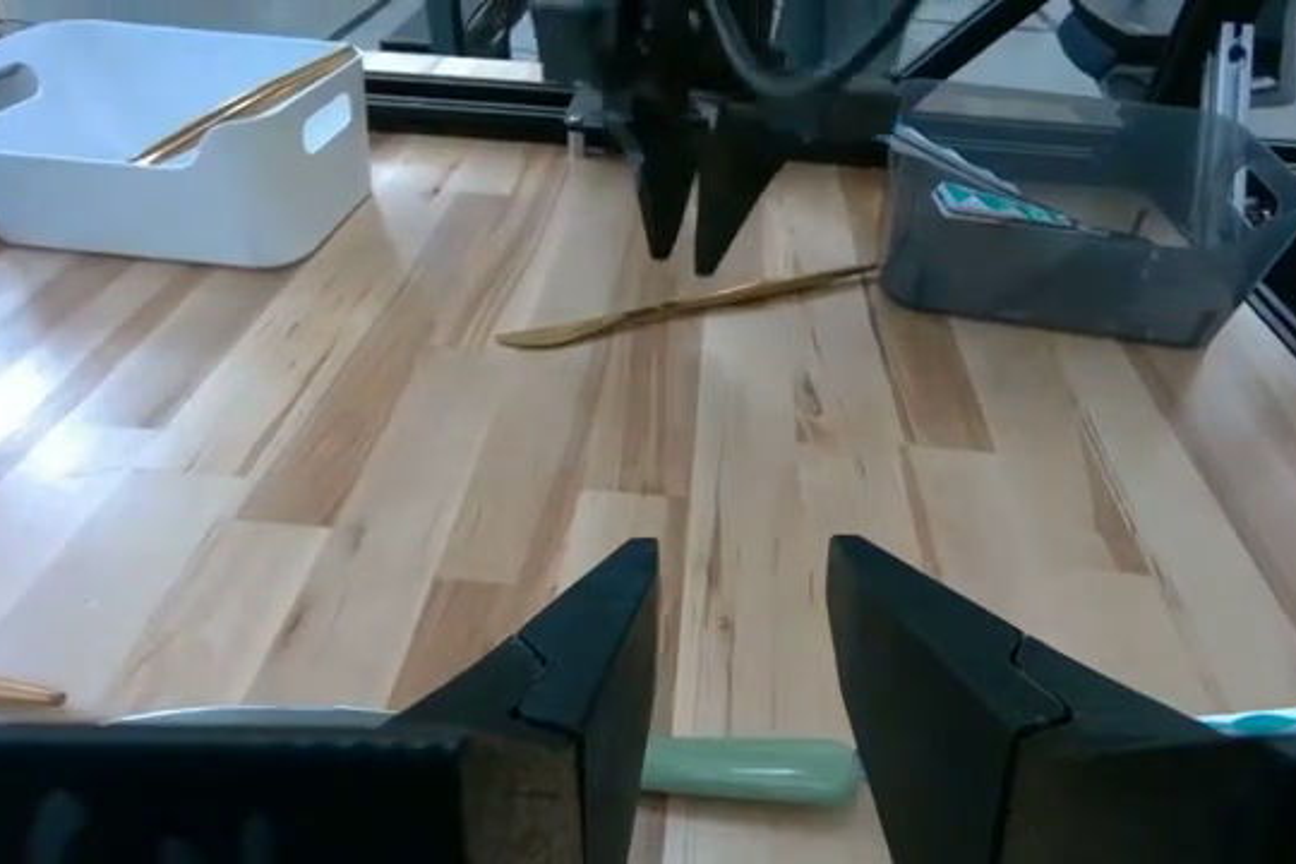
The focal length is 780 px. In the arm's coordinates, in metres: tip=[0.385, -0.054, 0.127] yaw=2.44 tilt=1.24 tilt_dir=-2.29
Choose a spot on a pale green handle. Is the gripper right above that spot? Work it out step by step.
Pale green handle: at (740, 769)
Spot straight below the gripper: below the picture
Gap right in the picture ≈ 0.012 m
Gap up in the picture ≈ 0.040 m
Picture right, in the arm's axes = (cos(yaw), sin(yaw)) = (cos(2.44), sin(2.44)) = (-0.764, 0.645)
Picture up, in the arm's axes = (-sin(yaw), cos(yaw)) = (-0.645, -0.764)
Move = gap right × picture right + gap up × picture up = 0.012 × (-0.764, 0.645) + 0.040 × (-0.645, -0.764) = (-0.035, -0.023) m
Target = tip + move = (0.385, -0.054) + (-0.035, -0.023) = (0.350, -0.077) m
Length of the move = √((-0.035)² + (-0.023)²) = 0.042 m
Lined up (within 0.02 m)? 0.042 ≥ 0.02, so no
